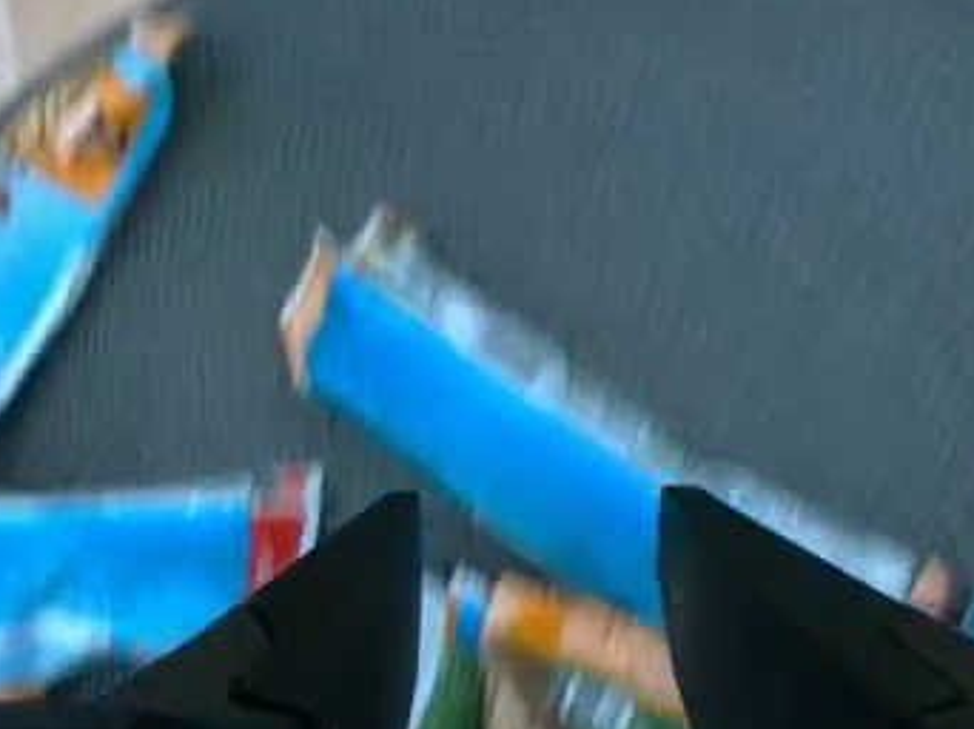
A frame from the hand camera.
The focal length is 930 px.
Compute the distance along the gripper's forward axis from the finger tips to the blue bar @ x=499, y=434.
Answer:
6.4 cm
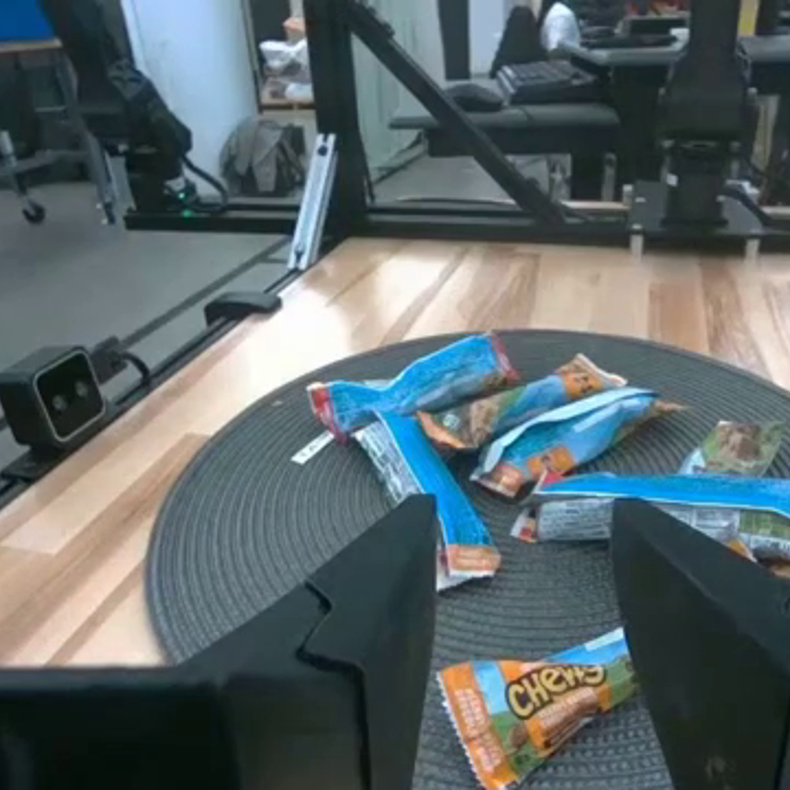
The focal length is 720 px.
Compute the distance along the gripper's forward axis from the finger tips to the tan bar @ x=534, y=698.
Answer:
9.1 cm
